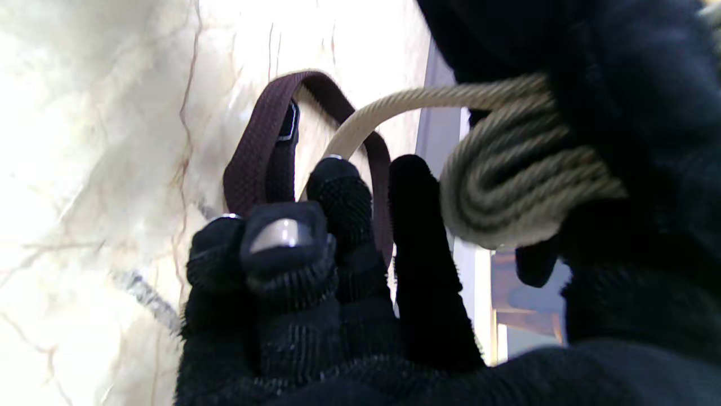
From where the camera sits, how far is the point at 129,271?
0.144 m

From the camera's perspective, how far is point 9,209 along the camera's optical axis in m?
0.109

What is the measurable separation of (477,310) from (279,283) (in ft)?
1.251

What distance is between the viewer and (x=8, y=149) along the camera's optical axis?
110mm

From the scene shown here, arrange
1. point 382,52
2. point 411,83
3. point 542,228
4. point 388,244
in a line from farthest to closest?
point 411,83
point 382,52
point 388,244
point 542,228

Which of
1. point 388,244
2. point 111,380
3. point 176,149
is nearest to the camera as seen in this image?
point 111,380

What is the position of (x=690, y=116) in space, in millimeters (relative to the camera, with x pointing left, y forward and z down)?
(-67, 61, -18)

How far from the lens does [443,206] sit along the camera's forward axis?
0.119 meters

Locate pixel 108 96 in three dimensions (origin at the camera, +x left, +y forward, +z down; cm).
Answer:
(11.6, 14.0, -4.9)

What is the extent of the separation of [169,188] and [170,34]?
8.6cm

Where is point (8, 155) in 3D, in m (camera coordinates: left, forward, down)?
(0.128, 0.110, -0.017)

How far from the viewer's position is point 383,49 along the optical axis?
0.489 m

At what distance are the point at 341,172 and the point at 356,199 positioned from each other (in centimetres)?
1.0

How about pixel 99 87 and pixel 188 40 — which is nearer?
pixel 99 87

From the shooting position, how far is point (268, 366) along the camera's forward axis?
72 millimetres

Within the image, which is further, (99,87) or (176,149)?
(176,149)

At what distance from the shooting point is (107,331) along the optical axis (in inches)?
5.29

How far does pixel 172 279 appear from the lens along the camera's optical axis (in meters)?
0.162

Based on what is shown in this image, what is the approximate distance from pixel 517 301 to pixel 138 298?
38.2 centimetres

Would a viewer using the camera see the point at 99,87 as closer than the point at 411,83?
Yes

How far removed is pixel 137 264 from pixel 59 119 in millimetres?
70

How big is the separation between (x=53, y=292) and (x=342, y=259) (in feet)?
0.388

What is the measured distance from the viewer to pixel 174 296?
163 millimetres
